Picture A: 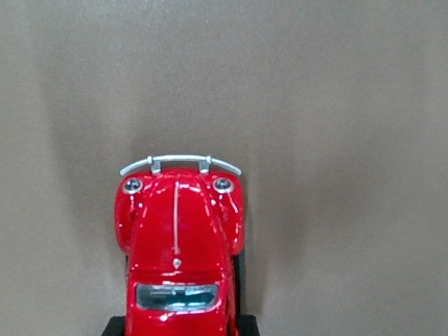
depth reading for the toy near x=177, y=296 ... 128 millimeters
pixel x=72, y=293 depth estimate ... 161 millimeters
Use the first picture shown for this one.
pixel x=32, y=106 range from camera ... 149 millimeters
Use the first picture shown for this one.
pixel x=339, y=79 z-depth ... 149 millimeters
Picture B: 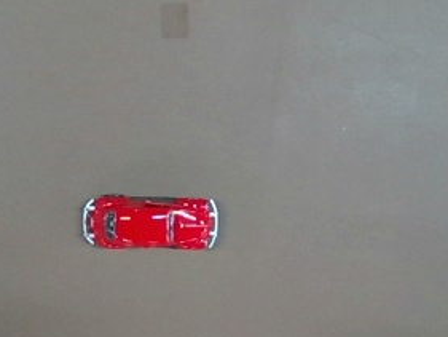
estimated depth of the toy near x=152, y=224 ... 520 millimeters
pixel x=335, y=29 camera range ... 561 millimeters
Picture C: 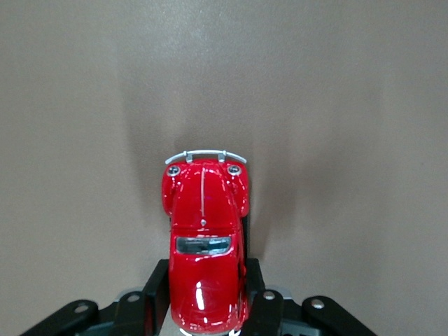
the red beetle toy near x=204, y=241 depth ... 131 millimeters
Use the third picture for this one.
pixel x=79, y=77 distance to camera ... 147 millimeters
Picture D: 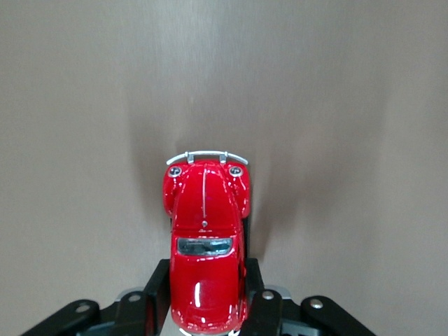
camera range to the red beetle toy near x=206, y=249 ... 129 millimeters
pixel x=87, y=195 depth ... 157 millimeters
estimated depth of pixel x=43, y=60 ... 142 millimeters
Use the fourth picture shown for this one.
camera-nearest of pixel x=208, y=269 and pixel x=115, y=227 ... pixel x=208, y=269
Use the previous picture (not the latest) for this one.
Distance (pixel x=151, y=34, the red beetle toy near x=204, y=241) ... 110 millimeters
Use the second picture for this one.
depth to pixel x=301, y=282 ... 573 millimeters
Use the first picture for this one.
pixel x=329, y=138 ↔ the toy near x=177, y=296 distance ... 79 millimeters
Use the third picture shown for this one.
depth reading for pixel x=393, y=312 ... 170 millimeters
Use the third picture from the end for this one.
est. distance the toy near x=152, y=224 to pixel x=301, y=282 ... 154 millimeters
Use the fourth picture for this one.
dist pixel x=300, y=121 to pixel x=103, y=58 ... 109 millimeters
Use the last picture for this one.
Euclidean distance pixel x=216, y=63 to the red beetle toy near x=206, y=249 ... 94 millimeters
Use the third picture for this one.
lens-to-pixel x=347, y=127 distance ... 148 millimeters
